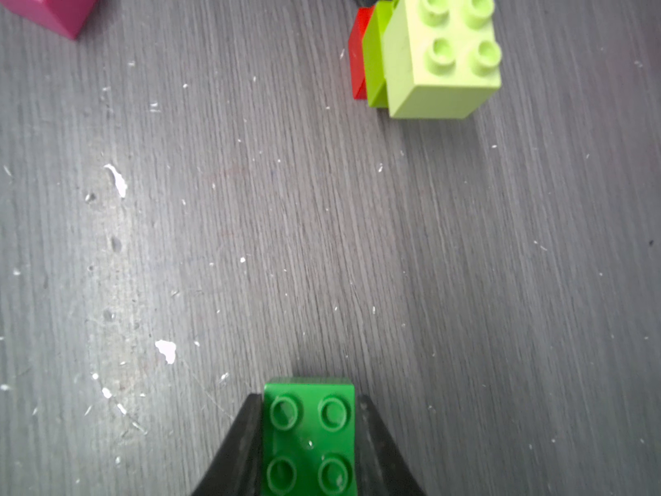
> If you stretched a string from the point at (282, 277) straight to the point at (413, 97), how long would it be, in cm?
8.7
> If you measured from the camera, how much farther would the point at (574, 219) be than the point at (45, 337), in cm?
5.3
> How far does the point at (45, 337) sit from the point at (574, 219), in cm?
26.9
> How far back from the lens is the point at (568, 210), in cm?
16.4
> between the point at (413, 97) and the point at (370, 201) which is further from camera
point at (370, 201)
